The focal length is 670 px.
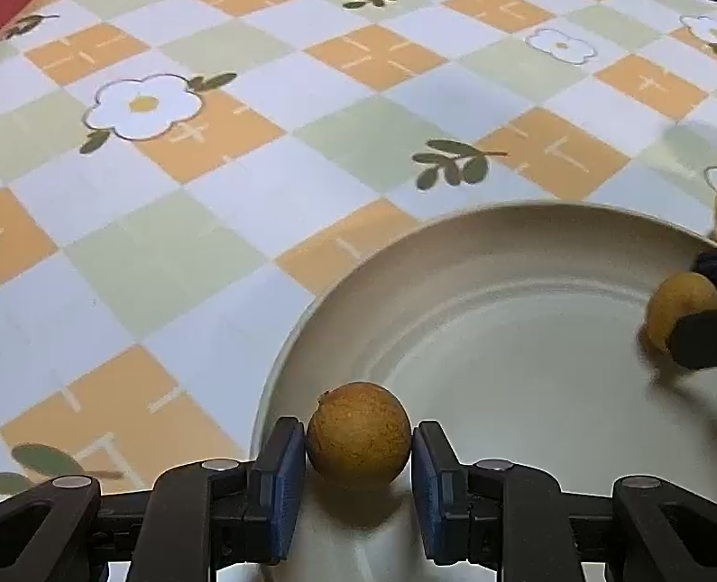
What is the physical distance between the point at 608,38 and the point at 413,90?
0.157 metres

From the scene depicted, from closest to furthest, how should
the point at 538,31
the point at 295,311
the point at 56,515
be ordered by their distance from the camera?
the point at 56,515, the point at 295,311, the point at 538,31

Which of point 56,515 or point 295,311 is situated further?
point 295,311

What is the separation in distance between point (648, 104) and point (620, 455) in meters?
0.221

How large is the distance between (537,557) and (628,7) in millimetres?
452

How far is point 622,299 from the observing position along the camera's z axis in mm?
224

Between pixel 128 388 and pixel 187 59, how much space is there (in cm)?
20.0

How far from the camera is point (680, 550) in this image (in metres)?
0.073

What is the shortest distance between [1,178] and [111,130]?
55 mm

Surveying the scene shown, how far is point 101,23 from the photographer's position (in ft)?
1.165

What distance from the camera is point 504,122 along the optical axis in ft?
1.009

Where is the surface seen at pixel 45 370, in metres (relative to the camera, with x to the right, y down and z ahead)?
(-0.101, 0.026, 0.200)

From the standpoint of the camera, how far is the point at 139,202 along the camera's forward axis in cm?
25.4

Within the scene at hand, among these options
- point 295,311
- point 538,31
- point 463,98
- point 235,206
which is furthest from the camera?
point 538,31

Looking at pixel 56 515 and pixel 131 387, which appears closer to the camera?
pixel 56 515

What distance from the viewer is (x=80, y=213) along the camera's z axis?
0.815ft

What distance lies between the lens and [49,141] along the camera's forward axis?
0.278 m

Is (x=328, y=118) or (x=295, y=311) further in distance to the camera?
(x=328, y=118)

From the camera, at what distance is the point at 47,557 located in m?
0.073

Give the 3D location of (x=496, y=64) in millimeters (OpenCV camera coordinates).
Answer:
(74, -122, 345)

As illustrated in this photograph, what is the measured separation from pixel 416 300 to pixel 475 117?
13.5cm

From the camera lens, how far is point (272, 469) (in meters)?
0.118

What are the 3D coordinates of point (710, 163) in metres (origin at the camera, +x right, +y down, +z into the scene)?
(0.177, -0.063, 0.302)
